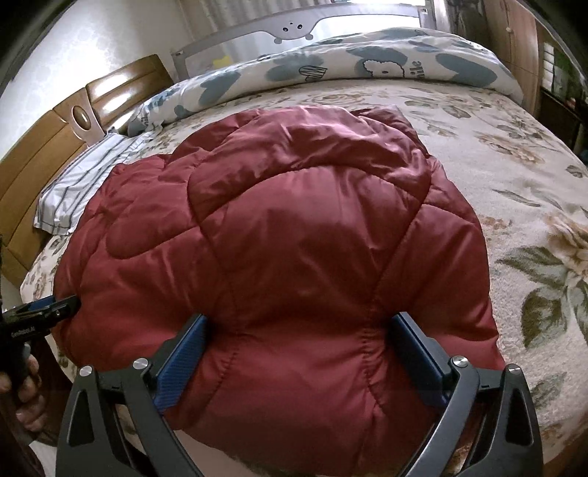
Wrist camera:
Tell me the distance from the viewpoint to the surface at [224, 403]. Use millimetres.
83 mm
What's the range from the camera to the surface at [178, 291] (millimetres)?
113 mm
For this image, determine the depth of the surface at [252, 210]. Use millimetres.
116 mm
Does the camera see the surface at [421, 320] at a greater distance than the surface at [386, 119]? Reply YES or NO.
NO
From where this photo was taken, how far away is the surface at [164, 361] (millimetres)?
70 mm
